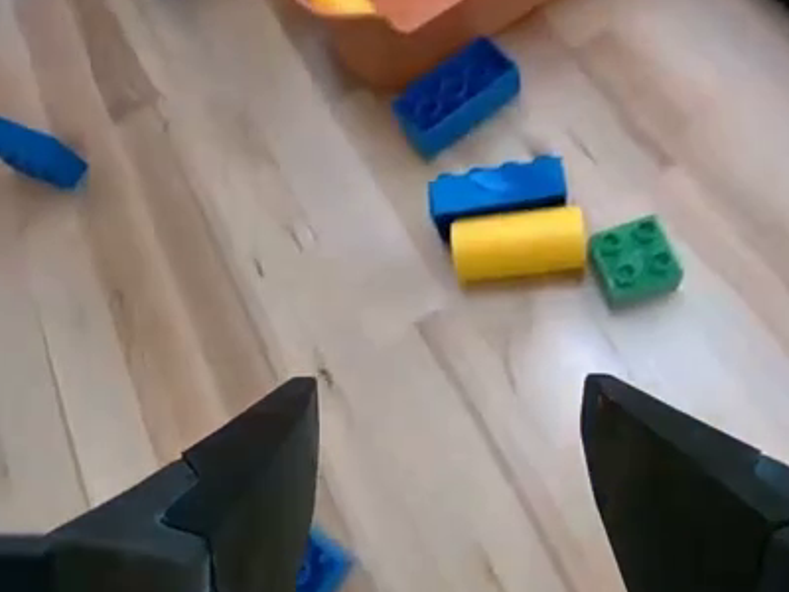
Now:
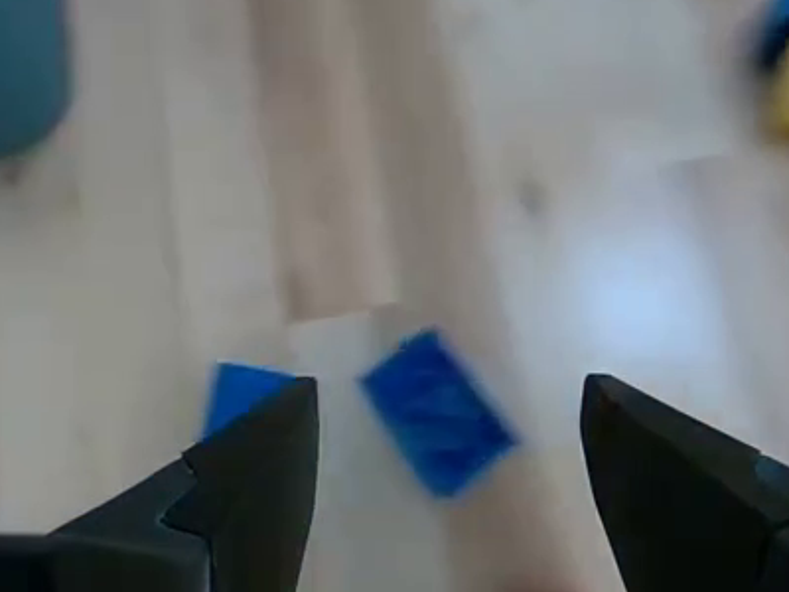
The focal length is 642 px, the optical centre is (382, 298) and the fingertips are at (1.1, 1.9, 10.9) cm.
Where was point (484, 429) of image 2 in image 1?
[316, 566]
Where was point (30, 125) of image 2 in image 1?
out of view
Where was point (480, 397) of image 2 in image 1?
[313, 538]
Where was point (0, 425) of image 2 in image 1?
out of view
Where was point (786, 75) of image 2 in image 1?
[452, 250]
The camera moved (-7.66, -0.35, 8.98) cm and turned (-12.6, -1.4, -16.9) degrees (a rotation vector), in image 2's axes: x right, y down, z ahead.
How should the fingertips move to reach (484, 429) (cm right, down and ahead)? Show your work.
In image 1: (316, 566)
Lens distortion: small
With the camera's turn undone = (316, 566) rotated by (12.6, 1.4, 16.9) degrees = (285, 387)
Disparity in x = 285 - 484 = -199 px
Pixels from centre = 285 - 382 = -97 px
Depth = (focal length × move right - pixels from centre × move ahead) / disparity = (642 × (-7.66) - (-97) × 8.98) / (-199) = (-4917.72 - (-871.06)) / (-199) = -4046.66 / (-199) = 20.3 cm
Right of the camera = (x - centre x) × depth / focal length = (484 - 382) × 20.3 / 642 = 3.2 cm
Down from the camera = (y - centre y) × depth / focal length = (429 - 298) × 20.3 / 642 = 4.1 cm
Offset = (right, down, depth) - fingertips = (3.2, 4.1, 20.3) - (1.1, 1.9, 10.9) = (2.1, 2.2, 9.4) cm
Between the fingers? no
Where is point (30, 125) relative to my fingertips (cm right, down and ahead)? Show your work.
In image 1: out of view, so can't triangulate
Depth ≈ 27.5 cm
Right of the camera ≈ -15.2 cm
Down from the camera ≈ -7.5 cm
Offset = (right, down, depth) - fingertips = (-15.2, -7.5, 27.5) - (1.1, 1.9, 10.9) = (-16.3, -9.4, 16.6) cm
Between the fingers? no
